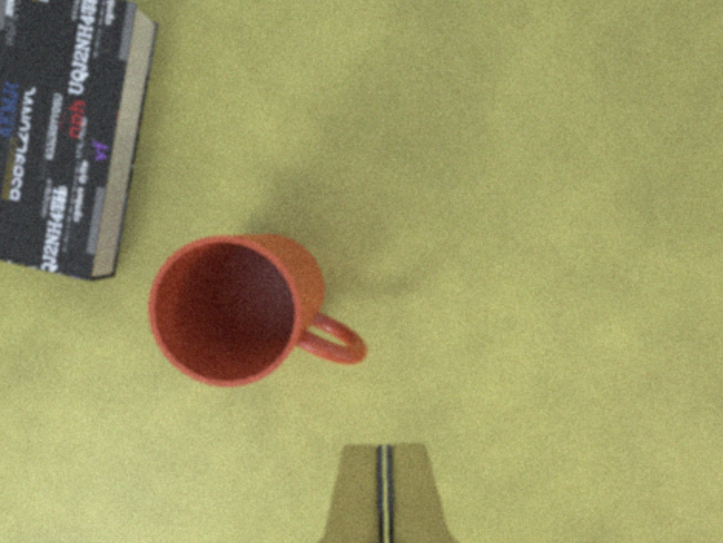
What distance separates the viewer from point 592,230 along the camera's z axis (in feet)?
1.133

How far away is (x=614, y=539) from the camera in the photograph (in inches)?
14.21

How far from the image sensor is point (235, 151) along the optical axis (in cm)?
35.1

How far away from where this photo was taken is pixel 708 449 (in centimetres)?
35.3

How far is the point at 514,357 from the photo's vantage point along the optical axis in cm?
35.4

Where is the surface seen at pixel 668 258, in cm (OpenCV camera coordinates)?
(20.2, -0.9, 34.5)

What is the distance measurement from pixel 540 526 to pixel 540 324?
14.4 centimetres

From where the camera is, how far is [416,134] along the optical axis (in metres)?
0.345

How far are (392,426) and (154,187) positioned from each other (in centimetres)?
22.3

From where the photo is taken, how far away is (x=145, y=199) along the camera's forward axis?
35.5 cm

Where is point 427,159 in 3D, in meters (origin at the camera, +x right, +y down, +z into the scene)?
(0.043, -0.072, 0.346)

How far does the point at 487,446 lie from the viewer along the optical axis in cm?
35.9

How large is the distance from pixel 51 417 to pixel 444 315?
0.278m
